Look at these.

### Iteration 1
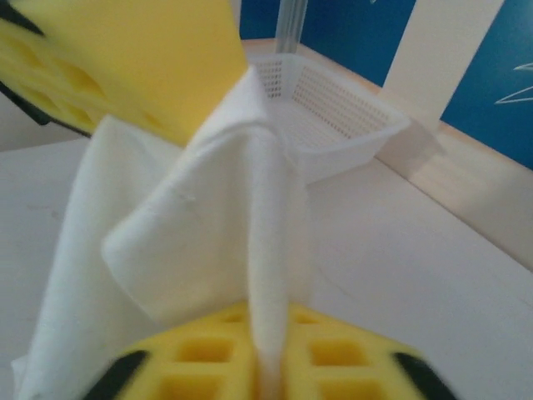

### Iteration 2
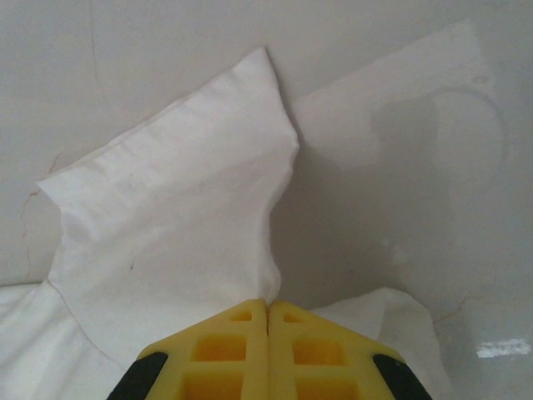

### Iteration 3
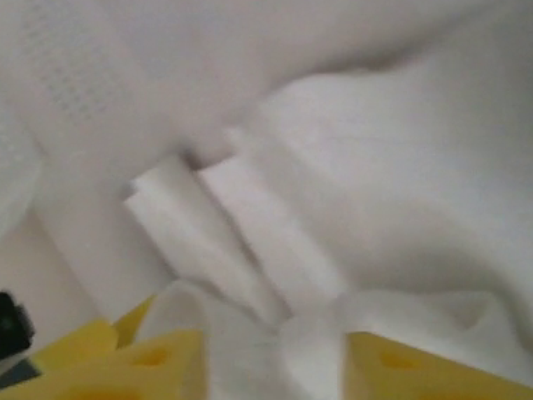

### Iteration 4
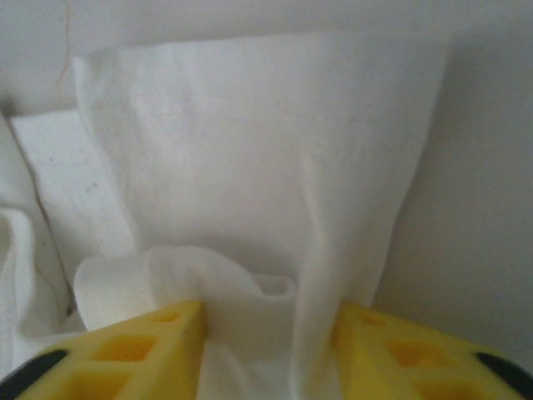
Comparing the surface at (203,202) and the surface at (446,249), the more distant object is the surface at (203,202).
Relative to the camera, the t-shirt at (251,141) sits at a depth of 9.0 centimeters.
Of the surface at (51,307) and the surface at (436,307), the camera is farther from the surface at (51,307).
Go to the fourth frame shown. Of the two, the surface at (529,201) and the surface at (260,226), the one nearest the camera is the surface at (529,201).
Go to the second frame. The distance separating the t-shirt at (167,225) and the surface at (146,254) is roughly 2.6 centimeters.
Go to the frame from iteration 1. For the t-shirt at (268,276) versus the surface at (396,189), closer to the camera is the t-shirt at (268,276).
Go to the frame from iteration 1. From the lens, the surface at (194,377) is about 5.9 centimeters away.
